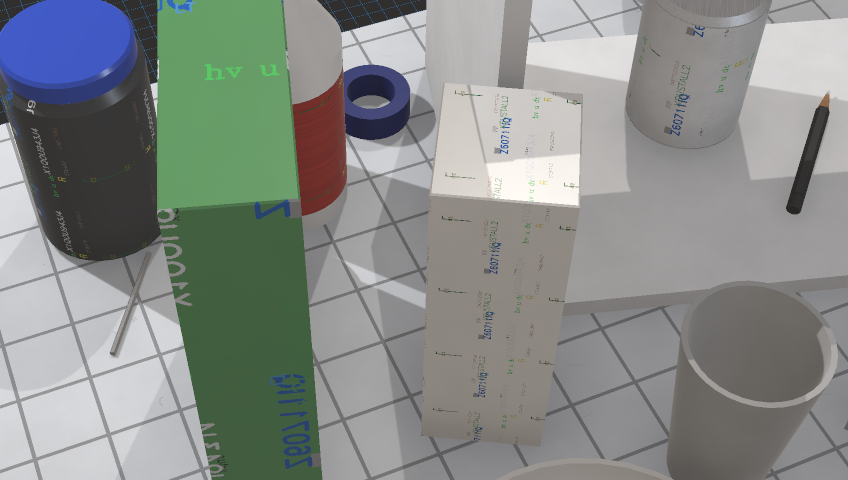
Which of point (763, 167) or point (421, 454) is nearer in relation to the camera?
point (421, 454)

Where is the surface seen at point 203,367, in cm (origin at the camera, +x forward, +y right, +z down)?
(54.6, -9.0, 5.2)

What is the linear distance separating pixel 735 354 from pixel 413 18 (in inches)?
14.86

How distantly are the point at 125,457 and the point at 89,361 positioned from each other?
6.9cm

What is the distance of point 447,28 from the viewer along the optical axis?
79.0cm

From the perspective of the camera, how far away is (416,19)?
0.95 meters

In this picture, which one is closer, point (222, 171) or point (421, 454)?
point (222, 171)

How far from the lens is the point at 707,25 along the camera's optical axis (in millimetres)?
774

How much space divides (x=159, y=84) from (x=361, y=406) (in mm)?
285

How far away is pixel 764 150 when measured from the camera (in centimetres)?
85.8

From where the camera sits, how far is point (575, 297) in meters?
0.78

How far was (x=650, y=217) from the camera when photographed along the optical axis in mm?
820

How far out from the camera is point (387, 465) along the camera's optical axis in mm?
720

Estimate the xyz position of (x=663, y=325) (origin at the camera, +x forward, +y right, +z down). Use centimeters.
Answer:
(78.3, 14.0, 5.0)

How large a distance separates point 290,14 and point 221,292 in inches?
9.75

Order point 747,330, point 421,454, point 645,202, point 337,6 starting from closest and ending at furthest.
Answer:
point 747,330, point 421,454, point 645,202, point 337,6

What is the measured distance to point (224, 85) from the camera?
0.51m

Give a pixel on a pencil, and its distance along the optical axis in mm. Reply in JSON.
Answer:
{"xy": [808, 157], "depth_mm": 843}

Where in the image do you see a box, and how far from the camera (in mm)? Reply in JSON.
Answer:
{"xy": [498, 259], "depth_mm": 608}
